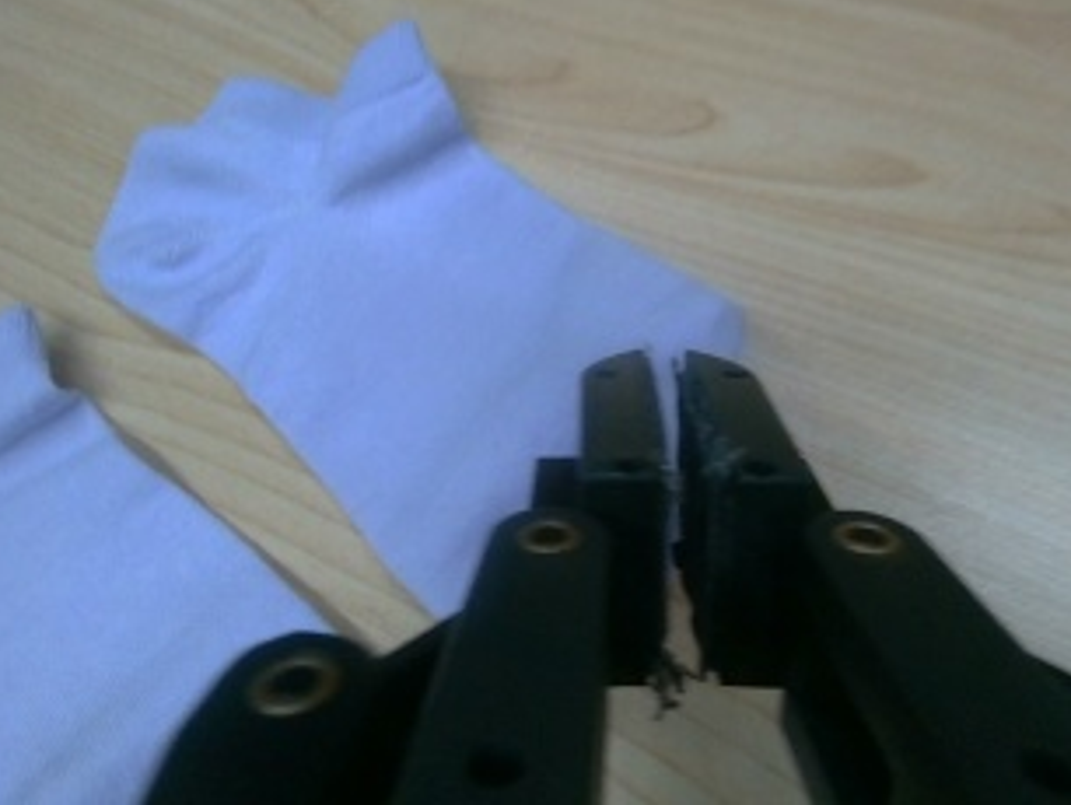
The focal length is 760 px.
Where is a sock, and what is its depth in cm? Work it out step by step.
Location: (390, 288)
Edges: (270, 415), (511, 172)
Apparent size = √((511 - 270)² + (415 - 172)²) = 342 px
Physical size ≈ 8.1 cm
Distance = focal length × physical size / apparent size = 760 × 8.1 / 342 = 18.0 cm
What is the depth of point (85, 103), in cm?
21.9
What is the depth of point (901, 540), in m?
0.067
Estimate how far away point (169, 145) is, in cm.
20.0
